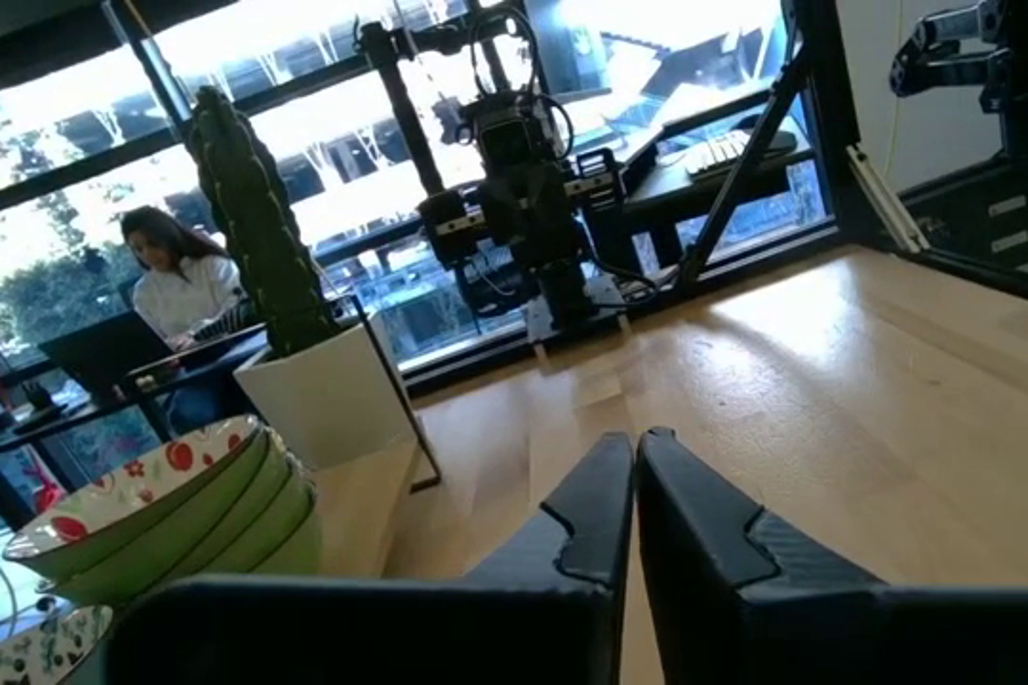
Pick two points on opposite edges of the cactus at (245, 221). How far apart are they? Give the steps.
Physical size ≈ 6.1 cm
Edge pixels: (221, 231), (288, 204)
Size in pixels = √((288 − 221)² + (231 − 204)²) = 72 px
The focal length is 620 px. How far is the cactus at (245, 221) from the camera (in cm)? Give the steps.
Depth = focal length × physical size / size in pixels = 620 × 6.1 / 72 = 52.5 cm
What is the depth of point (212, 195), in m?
0.524
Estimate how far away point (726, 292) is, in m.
0.746
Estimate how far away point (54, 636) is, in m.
0.269
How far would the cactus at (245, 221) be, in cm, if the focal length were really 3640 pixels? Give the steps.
Depth = focal length × physical size / size in pixels = 3640 × 6.1 / 72 = 308.4 cm
